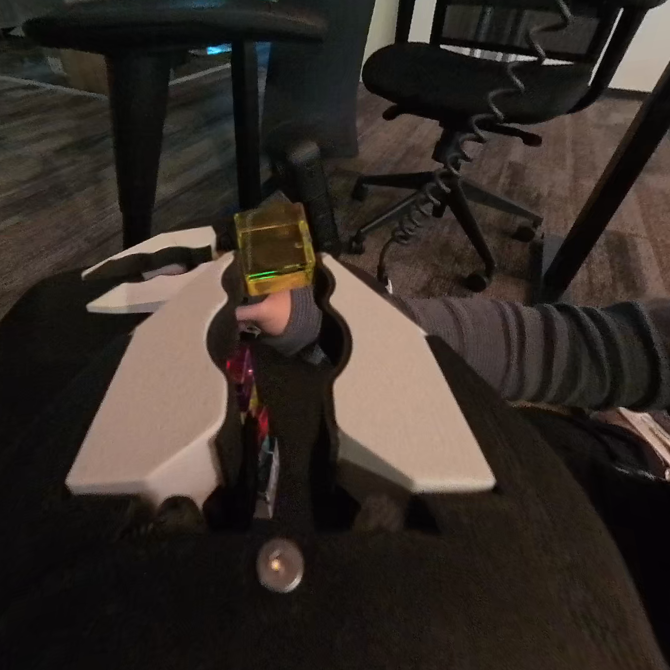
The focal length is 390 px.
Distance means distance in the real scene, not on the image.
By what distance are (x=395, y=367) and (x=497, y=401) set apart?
2.0 cm

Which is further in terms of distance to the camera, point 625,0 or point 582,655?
point 625,0

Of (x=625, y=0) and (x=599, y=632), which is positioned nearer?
(x=599, y=632)

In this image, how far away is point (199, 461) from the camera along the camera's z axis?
6.8cm

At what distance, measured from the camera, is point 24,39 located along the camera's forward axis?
3.23 m

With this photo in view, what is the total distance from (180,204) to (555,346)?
55.09 inches

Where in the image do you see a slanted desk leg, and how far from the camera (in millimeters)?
(650, 135), 900 millimeters

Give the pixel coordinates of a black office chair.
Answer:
[499,75]

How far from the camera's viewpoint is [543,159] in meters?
2.01

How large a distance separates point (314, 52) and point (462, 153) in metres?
1.25

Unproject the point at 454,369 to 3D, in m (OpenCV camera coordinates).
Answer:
(0.025, 0.006, 0.091)

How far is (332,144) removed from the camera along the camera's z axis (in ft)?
5.90

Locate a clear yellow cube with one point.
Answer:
[274,246]

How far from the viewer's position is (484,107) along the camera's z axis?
891 mm

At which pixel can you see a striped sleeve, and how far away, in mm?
(301, 323), 322 mm

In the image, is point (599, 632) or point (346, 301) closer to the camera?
point (599, 632)

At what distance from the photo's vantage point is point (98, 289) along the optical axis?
15.11 inches

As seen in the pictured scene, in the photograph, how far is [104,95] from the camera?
230.5 cm

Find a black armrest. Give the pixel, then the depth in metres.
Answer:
(171,24), 0.261 metres

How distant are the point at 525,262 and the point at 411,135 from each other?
3.959ft

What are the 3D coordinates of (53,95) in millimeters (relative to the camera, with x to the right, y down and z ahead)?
(-1904, -1627, 2257)

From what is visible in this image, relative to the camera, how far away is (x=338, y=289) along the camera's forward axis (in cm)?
11.3
